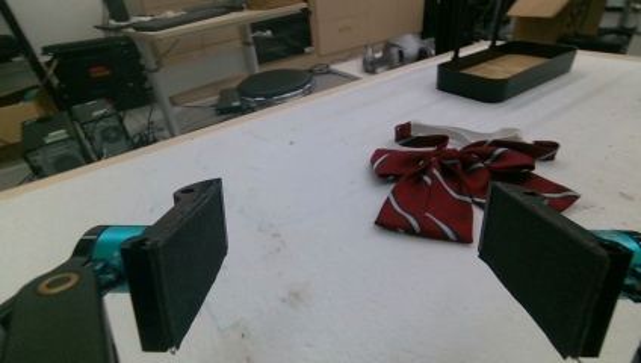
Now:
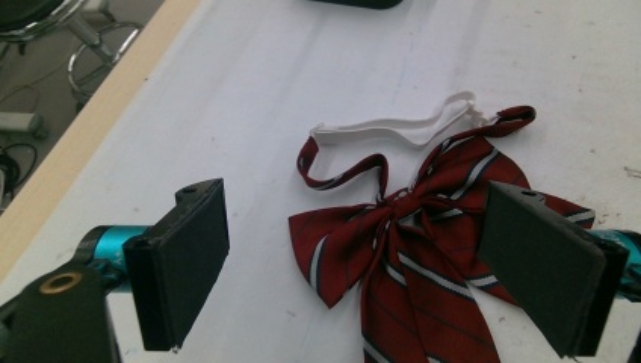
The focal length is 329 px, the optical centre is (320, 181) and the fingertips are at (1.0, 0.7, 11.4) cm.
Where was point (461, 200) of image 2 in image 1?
[487, 163]
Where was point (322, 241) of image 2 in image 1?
[390, 153]
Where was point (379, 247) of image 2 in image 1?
[423, 165]
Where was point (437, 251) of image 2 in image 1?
[459, 180]
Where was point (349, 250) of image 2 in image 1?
[404, 162]
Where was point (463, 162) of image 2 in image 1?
[496, 147]
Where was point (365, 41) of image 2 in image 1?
[466, 109]
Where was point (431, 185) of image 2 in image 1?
[470, 149]
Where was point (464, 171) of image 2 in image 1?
[494, 148]
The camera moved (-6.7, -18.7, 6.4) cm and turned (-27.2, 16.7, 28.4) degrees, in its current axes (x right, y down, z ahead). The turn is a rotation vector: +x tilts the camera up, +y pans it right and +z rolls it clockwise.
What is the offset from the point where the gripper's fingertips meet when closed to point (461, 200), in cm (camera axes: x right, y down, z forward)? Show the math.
In image 1: (487, 163)
Lens distortion: small
Without the rotation = (487, 163) rotated by (27.2, -16.7, -28.4) degrees = (331, -63)
Disparity in y = -63 - 200 = -263 px
Pixels from centre = -63 - 181 = -244 px
Depth = (focal length * move down - pixels from centre * move ahead) / disparity = (329 * (-18.7) - (-244) * 6.4) / (-263) = (-6152.3 - (-1561.6)) / (-263) = -4590.7 / (-263) = 17.5 cm
Right of the camera = (x - centre x) * depth / focal length = (461 - 320) * 17.5 / 329 = 7.5 cm
Down from the camera = (y - centre y) * depth / focal length = (200 - 181) * 17.5 / 329 = 1.0 cm
From the fingertips = (right, down, depth) - fingertips = (7.5, 1.0, 17.5) - (1.0, 0.7, 11.4) = (6.5, 0.3, 6.1) cm
Is that point where the fingertips would close? no
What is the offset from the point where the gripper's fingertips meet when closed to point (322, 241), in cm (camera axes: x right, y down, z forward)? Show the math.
In image 1: (390, 153)
Lens distortion: small
Without the rotation = (390, 153) rotated by (27.2, -16.7, -28.4) degrees = (230, -30)
Disparity in y = -30 - 241 = -271 px
Pixels from centre = -30 - 181 = -211 px
Depth = (focal length * move down - pixels from centre * move ahead) / disparity = (329 * (-18.7) - (-211) * 6.4) / (-271) = (-6152.3 - (-1350.4)) / (-271) = -4801.9 / (-271) = 17.7 cm
Right of the camera = (x - centre x) * depth / focal length = (322 - 320) * 17.7 / 329 = 0.1 cm
Down from the camera = (y - centre y) * depth / focal length = (241 - 181) * 17.7 / 329 = 3.2 cm
From the fingertips = (right, down, depth) - fingertips = (0.1, 3.2, 17.7) - (1.0, 0.7, 11.4) = (-0.9, 2.5, 6.3) cm
Is that point where the fingertips would close? no
